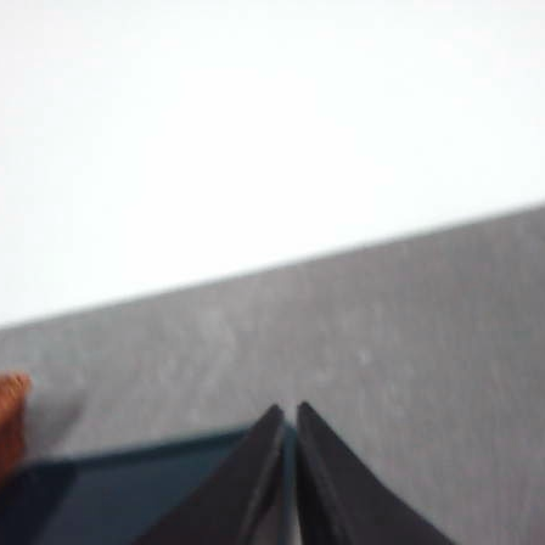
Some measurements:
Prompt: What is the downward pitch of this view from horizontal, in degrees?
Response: 21

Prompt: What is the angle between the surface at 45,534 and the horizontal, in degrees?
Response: 1

